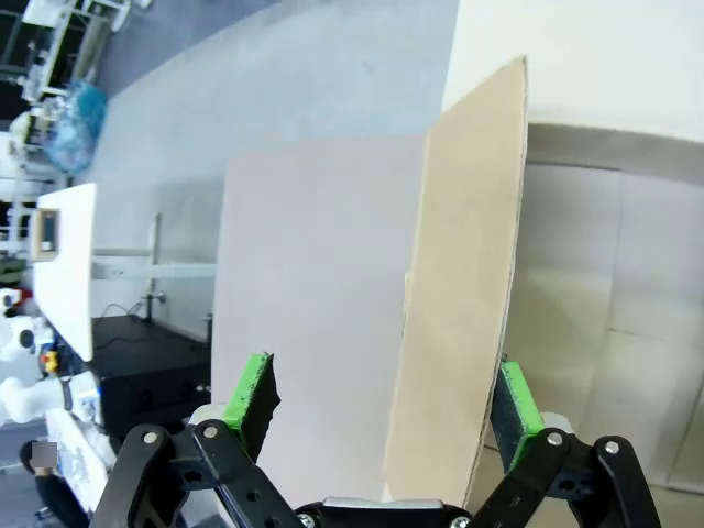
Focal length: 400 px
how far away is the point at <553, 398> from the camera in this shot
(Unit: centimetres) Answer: The point at <553, 398> sits 28.4cm from the camera.
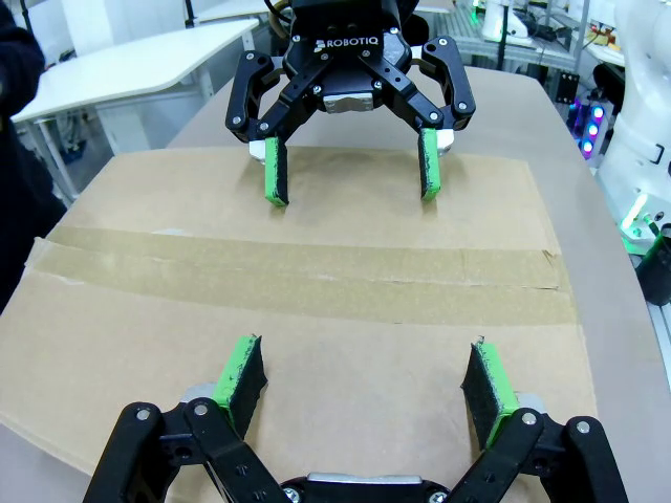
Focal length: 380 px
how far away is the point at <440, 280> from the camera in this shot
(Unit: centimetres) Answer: The point at <440, 280> sits 18.7cm from the camera.
